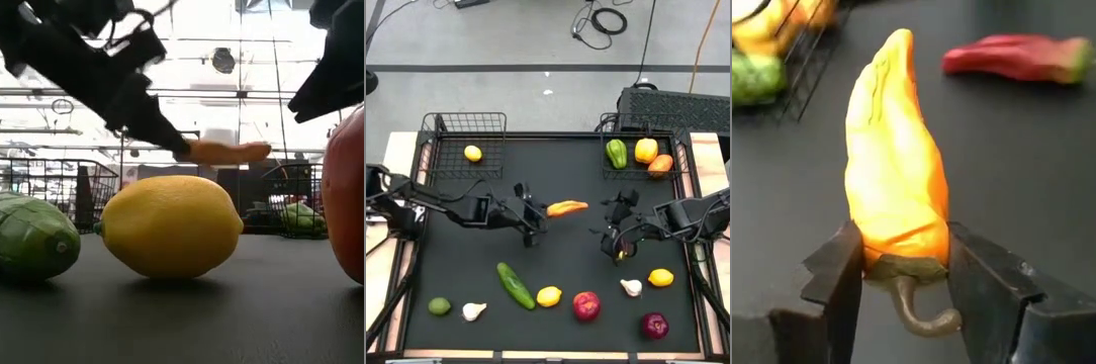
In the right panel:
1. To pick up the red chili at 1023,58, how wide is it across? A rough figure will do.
4cm
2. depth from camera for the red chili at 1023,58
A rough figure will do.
27cm
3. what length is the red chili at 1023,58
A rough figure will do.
12cm
